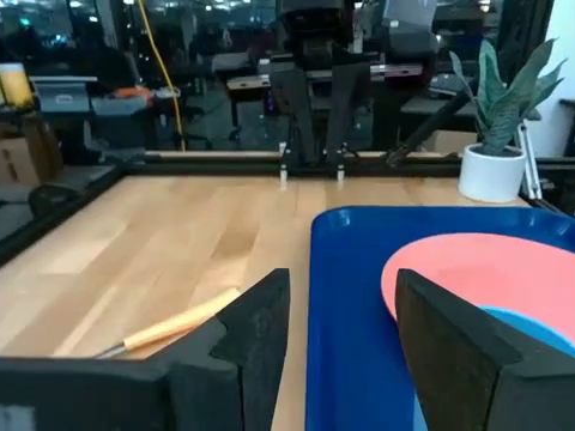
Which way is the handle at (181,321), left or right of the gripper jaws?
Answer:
left
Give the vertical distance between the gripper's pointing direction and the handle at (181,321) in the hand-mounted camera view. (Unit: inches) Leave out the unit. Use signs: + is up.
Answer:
-5.9
